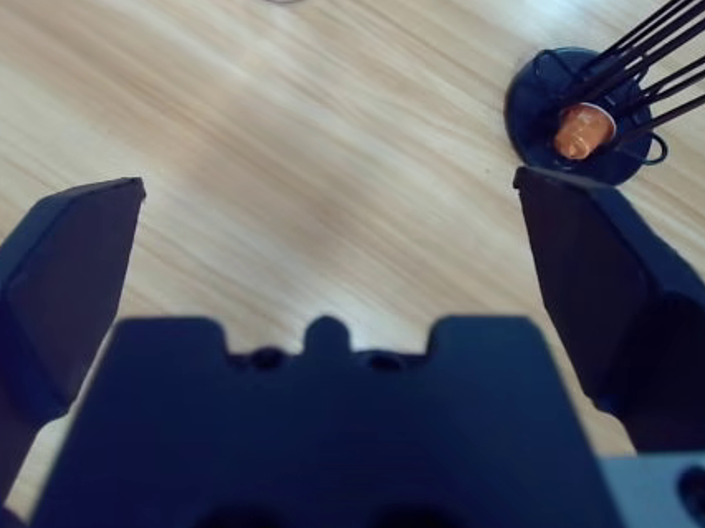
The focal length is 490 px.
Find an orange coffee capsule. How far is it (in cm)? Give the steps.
Location: (586, 128)
Edges: (566, 109), (595, 148)
Span in the image = sqrt((595 - 566)**2 + (148 - 109)**2) = 49 px
True span ~ 3.3 cm
Distance from the camera = focal length * true span / span in the image = 490 * 3.3 / 49 = 33.0 cm
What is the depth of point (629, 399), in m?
0.08
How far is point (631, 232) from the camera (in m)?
0.08
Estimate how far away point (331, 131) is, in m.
0.35
